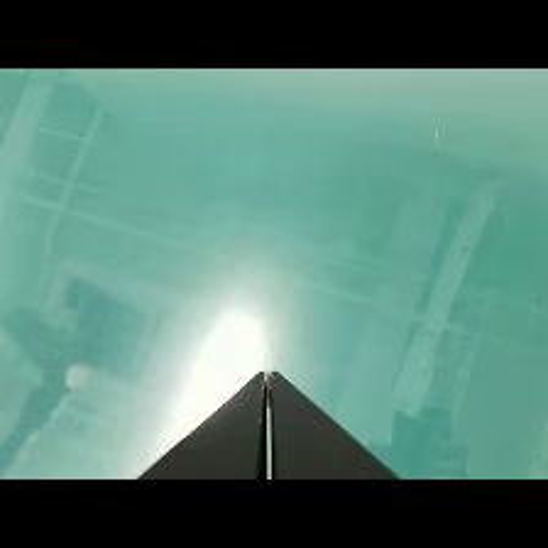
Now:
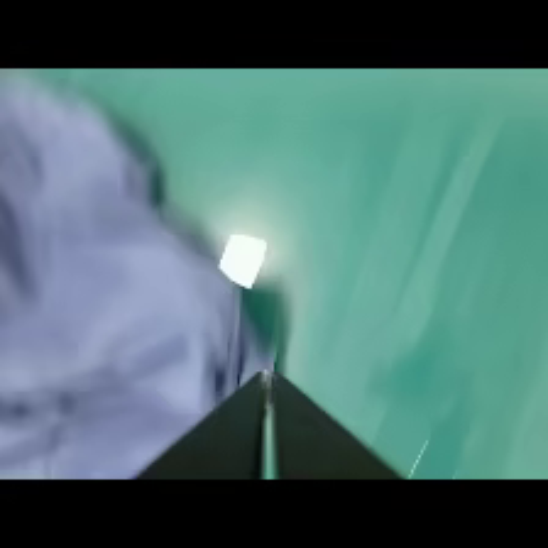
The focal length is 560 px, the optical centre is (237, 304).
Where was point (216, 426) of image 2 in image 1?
on the gripper
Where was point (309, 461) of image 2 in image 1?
on the gripper
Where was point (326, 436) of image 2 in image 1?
on the gripper
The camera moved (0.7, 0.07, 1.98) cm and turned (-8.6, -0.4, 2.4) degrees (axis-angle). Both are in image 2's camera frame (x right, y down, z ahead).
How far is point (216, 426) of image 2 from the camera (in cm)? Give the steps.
Match in image 1: it moves with the camera, so can't triangulate
Estimated depth: about 12.7 cm
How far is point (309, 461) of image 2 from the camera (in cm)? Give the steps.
Match in image 1: it moves with the camera, so can't triangulate
Estimated depth: about 11.4 cm
